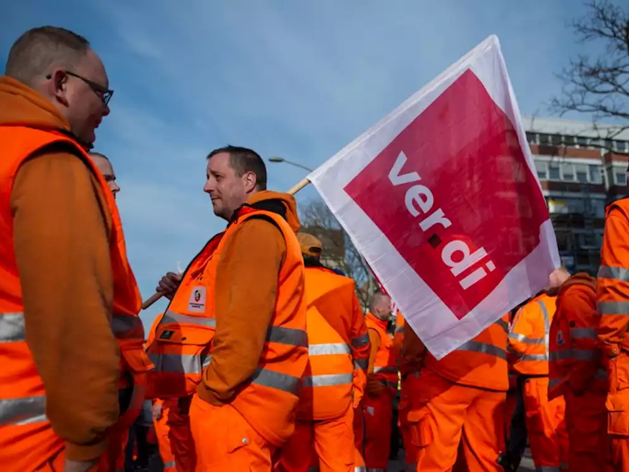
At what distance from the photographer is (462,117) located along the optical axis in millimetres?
4001

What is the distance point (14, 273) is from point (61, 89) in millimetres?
641

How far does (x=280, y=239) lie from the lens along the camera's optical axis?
10.1ft

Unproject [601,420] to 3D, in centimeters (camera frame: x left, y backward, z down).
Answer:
(-223, -468, 143)

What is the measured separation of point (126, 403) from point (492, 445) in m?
3.22

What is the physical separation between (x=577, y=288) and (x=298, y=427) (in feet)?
8.71

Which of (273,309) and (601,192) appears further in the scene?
(601,192)

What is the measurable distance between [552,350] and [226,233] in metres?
3.26

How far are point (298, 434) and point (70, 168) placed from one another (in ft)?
9.62

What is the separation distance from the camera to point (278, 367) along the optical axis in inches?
118

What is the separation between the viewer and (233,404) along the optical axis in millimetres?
2803

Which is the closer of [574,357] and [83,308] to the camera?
[83,308]

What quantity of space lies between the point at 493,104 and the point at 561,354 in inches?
89.2

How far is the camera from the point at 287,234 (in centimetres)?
313

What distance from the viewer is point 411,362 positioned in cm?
469

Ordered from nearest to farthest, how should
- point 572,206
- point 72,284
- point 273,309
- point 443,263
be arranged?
point 72,284
point 273,309
point 443,263
point 572,206

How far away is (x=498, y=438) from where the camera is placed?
14.7ft

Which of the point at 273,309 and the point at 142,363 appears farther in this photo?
the point at 273,309

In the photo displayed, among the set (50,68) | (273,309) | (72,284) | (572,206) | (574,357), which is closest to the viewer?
(72,284)

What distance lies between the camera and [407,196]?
3.95 meters

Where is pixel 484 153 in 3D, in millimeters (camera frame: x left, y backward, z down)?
(-1118, -3971, -539)

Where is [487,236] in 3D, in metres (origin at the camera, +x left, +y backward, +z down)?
(-1.12, -3.92, 0.01)

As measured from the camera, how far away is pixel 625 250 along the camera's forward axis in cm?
385
